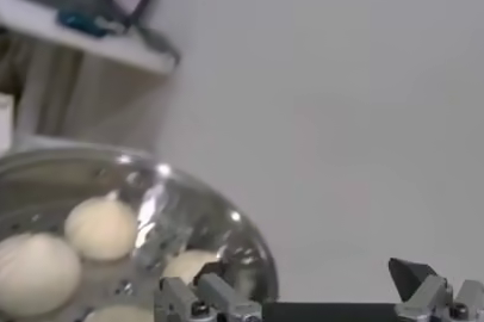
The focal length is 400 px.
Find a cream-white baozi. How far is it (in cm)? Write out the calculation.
Pixel: (29, 270)
Edge pixels: (28, 234), (28, 315)
Size in the image = 315 − 234 = 81 px
Physical size ≈ 6.8 cm
Depth = focal length × physical size / size in the image = 400 × 6.8 / 81 = 33.6 cm
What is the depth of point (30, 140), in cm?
73.5
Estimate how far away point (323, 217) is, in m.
0.594
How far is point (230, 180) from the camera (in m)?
0.766
